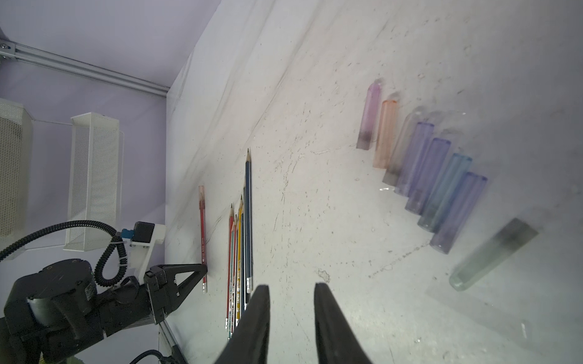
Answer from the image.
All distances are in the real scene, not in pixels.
The distance separating point x=438, y=295 and point x=389, y=173 is roughly 7.9 cm.
Along the camera's viewing axis, point x=513, y=232 is 11.0 cm out.
Measured from the camera, point x=448, y=246 is 13.0 cm away.
Point x=119, y=282 appears at a camera distance of 34.1 cm.
From the camera's viewpoint, the farther of point x=151, y=283 and point x=302, y=260 is point x=151, y=283.
Point x=438, y=295 sits 13.4 cm from the camera.
The range from the camera to point x=389, y=173 is 15.5 cm.
